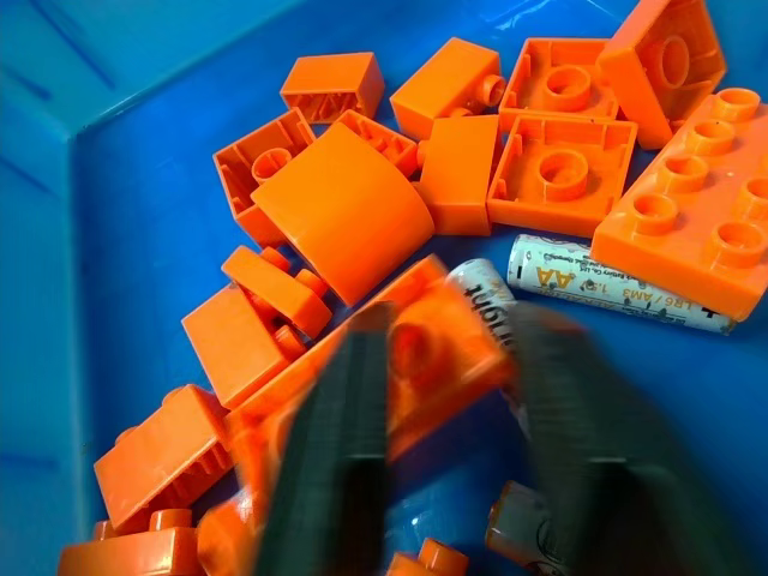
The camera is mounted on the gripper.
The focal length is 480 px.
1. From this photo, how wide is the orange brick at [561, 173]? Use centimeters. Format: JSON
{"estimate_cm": 3}
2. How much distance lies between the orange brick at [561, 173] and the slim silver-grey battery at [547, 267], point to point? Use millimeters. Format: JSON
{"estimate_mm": 29}
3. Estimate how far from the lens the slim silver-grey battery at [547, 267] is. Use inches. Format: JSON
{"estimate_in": 5}
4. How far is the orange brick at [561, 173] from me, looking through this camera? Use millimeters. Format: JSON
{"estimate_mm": 126}
